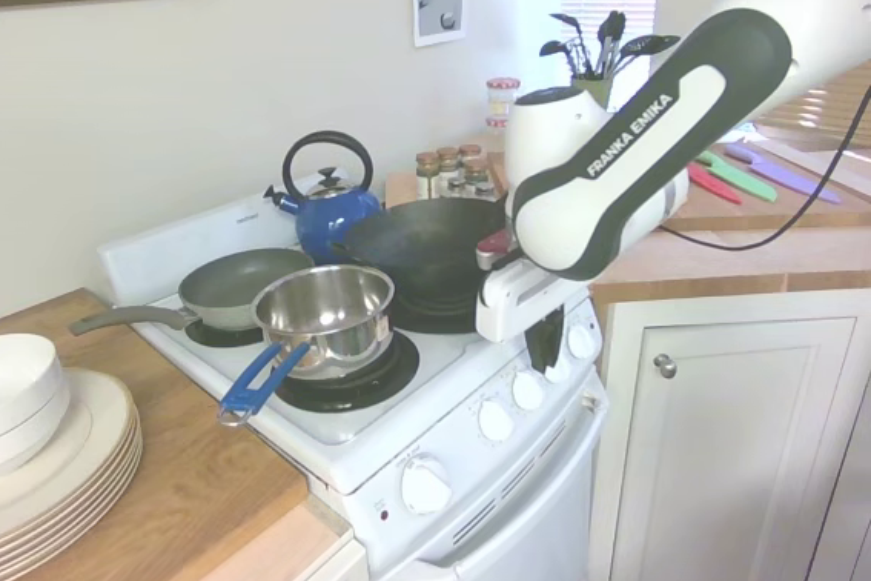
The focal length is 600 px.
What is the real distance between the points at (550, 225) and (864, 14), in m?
0.234
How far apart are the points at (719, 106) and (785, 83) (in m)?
0.038
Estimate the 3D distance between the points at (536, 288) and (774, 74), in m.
0.343
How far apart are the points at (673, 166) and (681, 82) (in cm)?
5.8
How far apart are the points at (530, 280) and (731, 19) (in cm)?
33.6
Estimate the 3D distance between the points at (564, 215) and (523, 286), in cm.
17.5
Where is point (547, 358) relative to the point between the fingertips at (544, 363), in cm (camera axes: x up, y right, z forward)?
1.1, -0.2, -2.1
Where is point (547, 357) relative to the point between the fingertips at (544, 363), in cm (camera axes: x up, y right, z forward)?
1.3, -0.2, -2.2
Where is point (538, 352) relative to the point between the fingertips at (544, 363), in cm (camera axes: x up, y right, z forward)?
1.7, -1.2, -1.8
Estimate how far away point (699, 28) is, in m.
0.391
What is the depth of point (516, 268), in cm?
64.2
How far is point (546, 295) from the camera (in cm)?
67.2
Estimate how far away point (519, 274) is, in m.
0.633
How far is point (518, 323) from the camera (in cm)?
65.4
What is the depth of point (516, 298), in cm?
64.3
